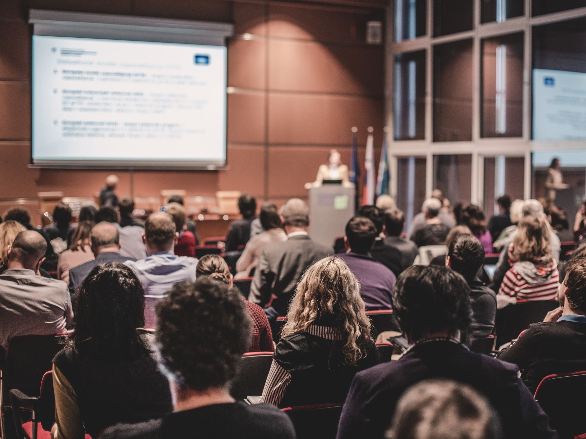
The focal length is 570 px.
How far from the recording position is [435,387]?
2.67ft

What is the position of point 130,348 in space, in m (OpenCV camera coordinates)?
(-0.52, 0.41, 1.83)

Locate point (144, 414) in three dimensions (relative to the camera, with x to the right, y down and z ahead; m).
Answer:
(-0.47, 0.62, 1.82)

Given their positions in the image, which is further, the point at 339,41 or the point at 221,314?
the point at 339,41

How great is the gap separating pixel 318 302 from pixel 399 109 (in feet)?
32.1

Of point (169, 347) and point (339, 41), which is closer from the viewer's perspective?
point (169, 347)

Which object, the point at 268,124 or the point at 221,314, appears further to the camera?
the point at 268,124

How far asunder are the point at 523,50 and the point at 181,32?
5569 mm

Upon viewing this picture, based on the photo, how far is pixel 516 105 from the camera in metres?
9.31

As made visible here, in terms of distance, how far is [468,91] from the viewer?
1012cm

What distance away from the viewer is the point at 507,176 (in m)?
9.52

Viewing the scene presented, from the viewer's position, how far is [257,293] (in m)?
4.06

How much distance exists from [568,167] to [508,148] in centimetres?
110

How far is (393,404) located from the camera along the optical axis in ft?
5.12

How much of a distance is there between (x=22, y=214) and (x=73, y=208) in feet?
11.4

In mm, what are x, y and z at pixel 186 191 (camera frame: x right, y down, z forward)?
(-1850, -483, 9930)

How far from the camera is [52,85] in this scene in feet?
29.1

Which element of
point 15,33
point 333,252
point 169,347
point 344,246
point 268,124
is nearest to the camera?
point 169,347

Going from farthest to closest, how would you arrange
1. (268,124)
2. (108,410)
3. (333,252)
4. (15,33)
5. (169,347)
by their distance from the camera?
(268,124) > (15,33) > (333,252) > (108,410) > (169,347)

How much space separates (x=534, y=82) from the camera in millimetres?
8898

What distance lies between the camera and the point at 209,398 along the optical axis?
48.1 inches

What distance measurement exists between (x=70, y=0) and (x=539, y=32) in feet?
24.0

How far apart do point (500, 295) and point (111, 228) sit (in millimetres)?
2688
